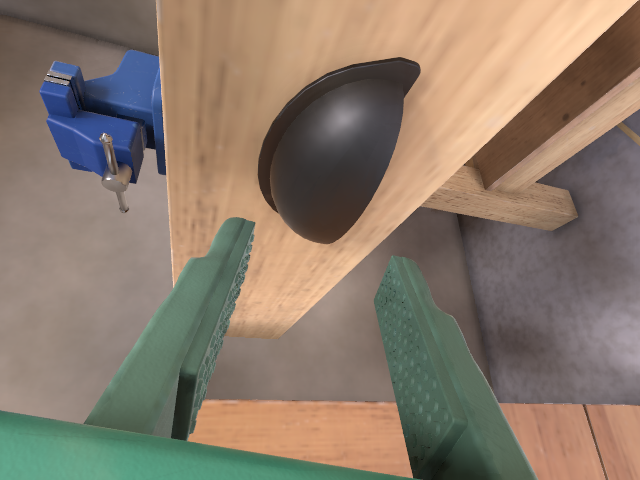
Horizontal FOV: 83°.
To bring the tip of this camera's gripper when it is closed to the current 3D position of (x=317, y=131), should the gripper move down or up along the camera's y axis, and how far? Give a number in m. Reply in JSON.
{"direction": "up", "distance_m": 0.040}

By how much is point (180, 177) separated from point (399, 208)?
10.4 centimetres

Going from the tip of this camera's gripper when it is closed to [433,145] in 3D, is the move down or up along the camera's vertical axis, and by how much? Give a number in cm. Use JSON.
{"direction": "up", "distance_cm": 4.1}

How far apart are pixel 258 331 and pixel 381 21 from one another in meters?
0.36

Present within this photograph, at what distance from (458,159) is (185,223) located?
0.14 meters

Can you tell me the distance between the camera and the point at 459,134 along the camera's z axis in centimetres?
13.7

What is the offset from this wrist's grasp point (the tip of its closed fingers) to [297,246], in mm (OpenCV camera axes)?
(-13, -1, 73)

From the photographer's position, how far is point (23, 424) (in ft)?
0.13

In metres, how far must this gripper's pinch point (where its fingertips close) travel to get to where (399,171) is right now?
0.05

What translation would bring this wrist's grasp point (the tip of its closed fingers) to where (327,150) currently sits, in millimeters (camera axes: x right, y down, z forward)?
(3, -33, -28)

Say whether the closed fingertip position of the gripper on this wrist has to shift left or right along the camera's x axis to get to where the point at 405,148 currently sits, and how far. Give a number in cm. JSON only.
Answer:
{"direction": "right", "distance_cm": 3.4}

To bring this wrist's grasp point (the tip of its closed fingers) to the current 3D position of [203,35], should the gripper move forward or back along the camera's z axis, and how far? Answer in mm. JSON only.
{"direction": "back", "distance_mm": 45}

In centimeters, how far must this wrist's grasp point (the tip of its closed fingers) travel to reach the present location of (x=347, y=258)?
9.2

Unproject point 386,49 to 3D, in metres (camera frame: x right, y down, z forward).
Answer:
(0.019, -0.055, 0.106)

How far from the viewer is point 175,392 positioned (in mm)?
68

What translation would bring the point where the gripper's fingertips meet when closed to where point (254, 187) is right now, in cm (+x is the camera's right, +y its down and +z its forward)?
(-2.9, -2.8, 1.9)

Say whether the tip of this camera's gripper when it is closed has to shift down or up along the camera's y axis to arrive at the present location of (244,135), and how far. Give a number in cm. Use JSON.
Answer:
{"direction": "up", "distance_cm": 4.4}

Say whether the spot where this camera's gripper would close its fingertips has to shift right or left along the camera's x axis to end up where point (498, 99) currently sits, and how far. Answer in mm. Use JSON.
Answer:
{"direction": "right", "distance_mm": 61}

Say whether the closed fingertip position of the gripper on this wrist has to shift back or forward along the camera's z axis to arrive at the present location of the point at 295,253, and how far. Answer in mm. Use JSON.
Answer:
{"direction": "forward", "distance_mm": 82}

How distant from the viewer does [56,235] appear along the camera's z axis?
2.505 feet
